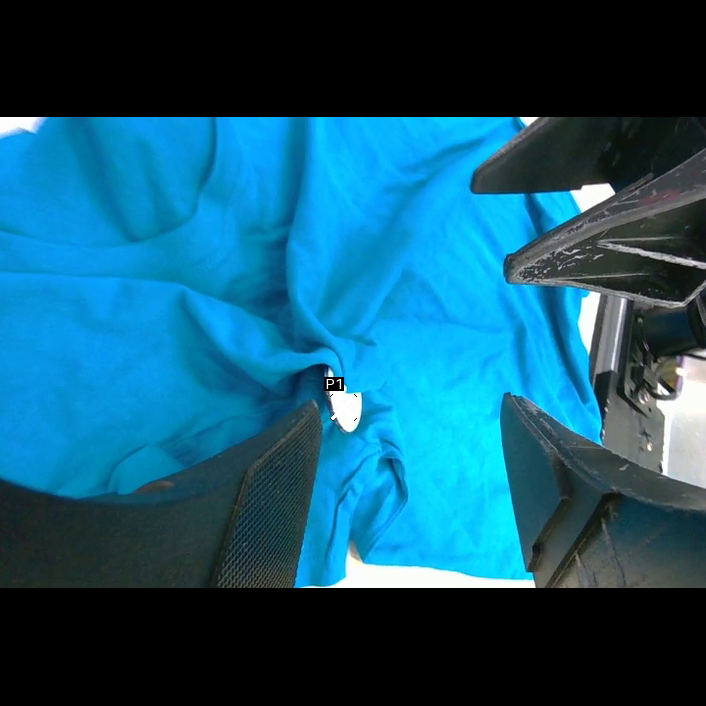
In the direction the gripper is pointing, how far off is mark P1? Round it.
0.03 metres
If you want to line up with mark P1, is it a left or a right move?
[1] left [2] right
[1]
